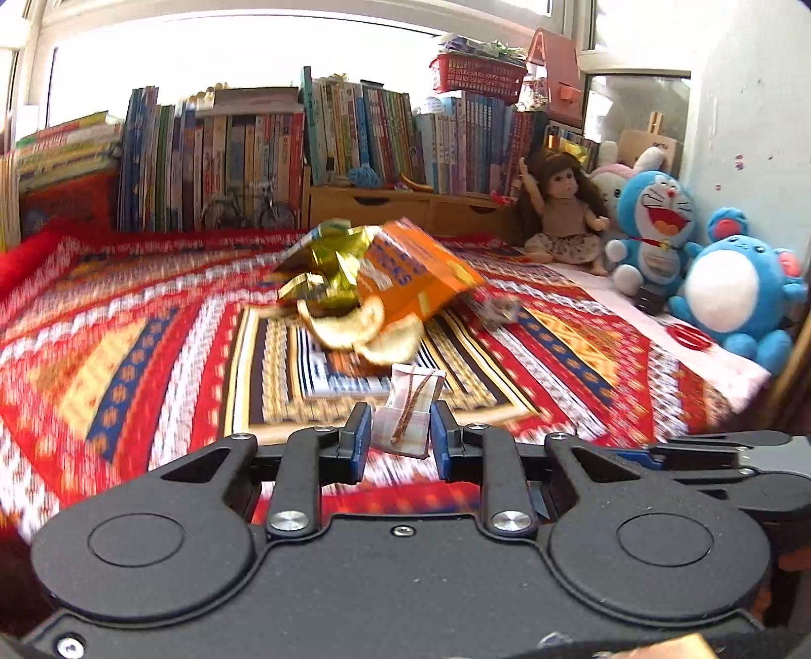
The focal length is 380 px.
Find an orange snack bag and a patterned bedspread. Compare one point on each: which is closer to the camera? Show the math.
Orange snack bag: pixel (415, 275), depth ≈ 37.1 cm
Patterned bedspread: pixel (142, 351), depth ≈ 27.4 cm
Compare the depths: 27.4 < 37.1
Answer: patterned bedspread
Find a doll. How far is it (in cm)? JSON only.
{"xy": [558, 202], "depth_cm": 69.5}
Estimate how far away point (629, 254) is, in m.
0.59
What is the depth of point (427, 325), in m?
0.39
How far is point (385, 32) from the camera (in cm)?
71.0
